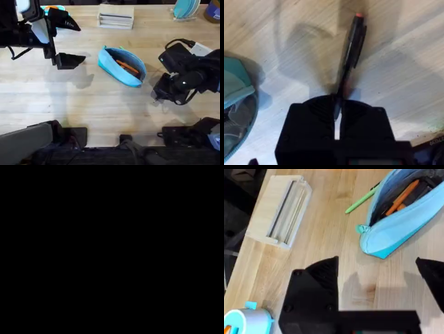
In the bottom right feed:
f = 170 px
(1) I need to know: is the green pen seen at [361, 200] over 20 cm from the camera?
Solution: Yes
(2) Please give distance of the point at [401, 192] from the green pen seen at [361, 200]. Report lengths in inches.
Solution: Just about 4 in.
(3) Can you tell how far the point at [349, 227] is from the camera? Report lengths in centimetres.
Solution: Around 41 cm.
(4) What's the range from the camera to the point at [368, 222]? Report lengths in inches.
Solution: Roughly 12 in from the viewpoint.
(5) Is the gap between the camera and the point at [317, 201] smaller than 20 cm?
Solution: No
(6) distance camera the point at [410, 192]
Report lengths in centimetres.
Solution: About 36 cm.
